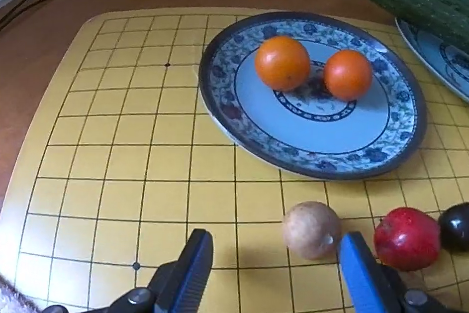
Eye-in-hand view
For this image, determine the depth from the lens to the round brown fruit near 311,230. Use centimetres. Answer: 12.0 centimetres
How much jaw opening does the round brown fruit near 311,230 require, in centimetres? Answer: 2.5 centimetres
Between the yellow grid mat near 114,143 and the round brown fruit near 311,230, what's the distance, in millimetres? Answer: 118 millimetres
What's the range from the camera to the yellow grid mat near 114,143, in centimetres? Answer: 15.6 centimetres
